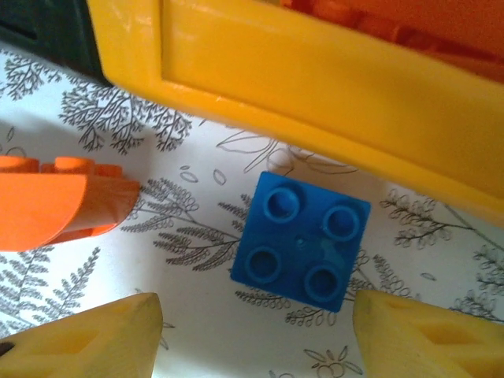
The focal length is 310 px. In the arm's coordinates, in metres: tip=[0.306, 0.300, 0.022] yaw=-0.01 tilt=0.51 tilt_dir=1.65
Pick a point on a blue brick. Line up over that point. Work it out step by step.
Blue brick: pixel (303, 240)
Spot straight below the gripper: (259, 298)
Error right in the image ≈ 0.013 m
Error up in the image ≈ 0.020 m
Image right, in the arm's axes = (cos(yaw), sin(yaw)) = (cos(-0.01), sin(-0.01)) = (1.000, -0.010)
Image up, in the arm's axes = (-sin(yaw), cos(yaw)) = (0.010, 1.000)
Move = error right × image right + error up × image up = 0.013 × (1.000, -0.010) + 0.020 × (0.010, 1.000) = (0.013, 0.020) m
Goal = tip + move = (0.306, 0.300) + (0.013, 0.020) = (0.319, 0.320) m
Length of the move = √(0.013² + 0.020²) = 0.024 m
Already lined up (within 0.02 m)? 0.024 ≥ 0.02, so no
